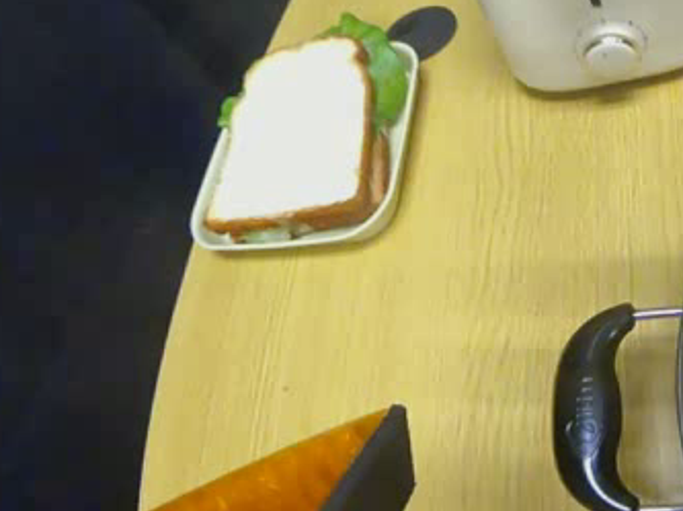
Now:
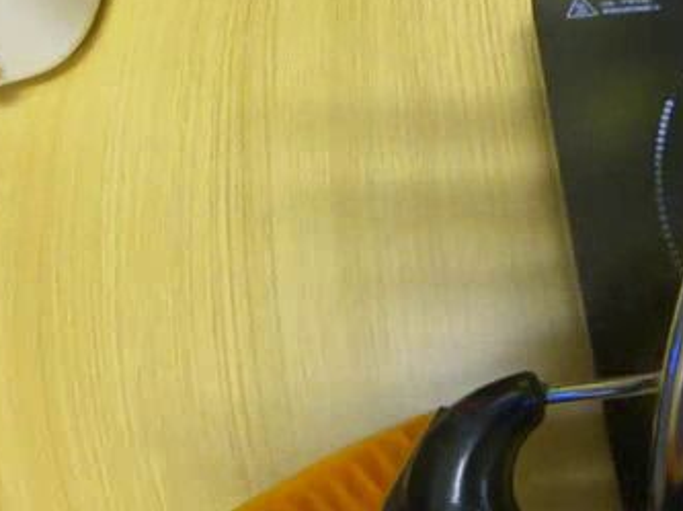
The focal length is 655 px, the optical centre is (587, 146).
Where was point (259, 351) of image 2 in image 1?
out of view
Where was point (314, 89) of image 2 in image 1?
out of view
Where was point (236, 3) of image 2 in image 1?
out of view
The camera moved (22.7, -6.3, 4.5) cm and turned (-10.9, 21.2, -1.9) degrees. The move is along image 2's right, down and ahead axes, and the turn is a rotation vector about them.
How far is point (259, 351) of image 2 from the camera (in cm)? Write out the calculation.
Same point in image 1: out of view, so can't triangulate
Depth ≈ 23.6 cm
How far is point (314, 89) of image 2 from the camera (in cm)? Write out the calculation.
Same point in image 1: out of view, so can't triangulate
Depth ≈ 29.5 cm
